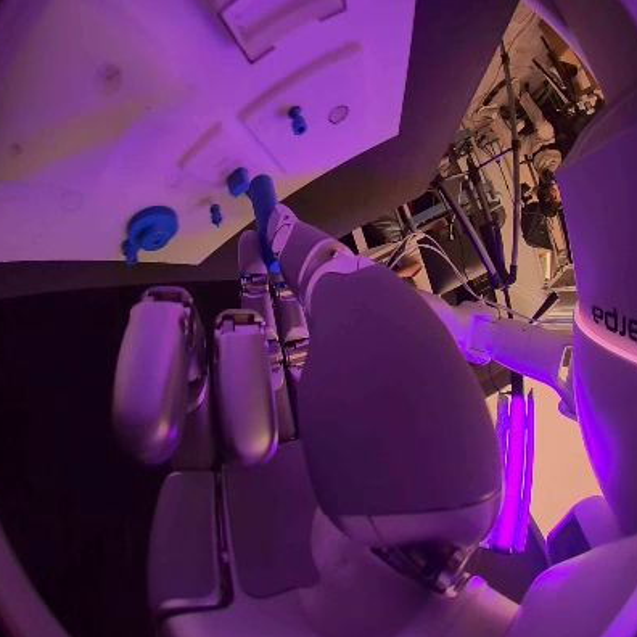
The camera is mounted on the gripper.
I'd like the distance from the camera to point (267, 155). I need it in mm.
about 203 millimeters
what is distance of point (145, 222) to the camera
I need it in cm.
about 18.1 centimeters
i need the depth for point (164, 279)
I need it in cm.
about 35.9 centimeters
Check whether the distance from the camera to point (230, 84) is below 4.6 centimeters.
nope
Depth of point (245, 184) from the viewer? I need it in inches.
about 7.9 inches
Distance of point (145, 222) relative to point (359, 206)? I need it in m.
about 0.440 meters
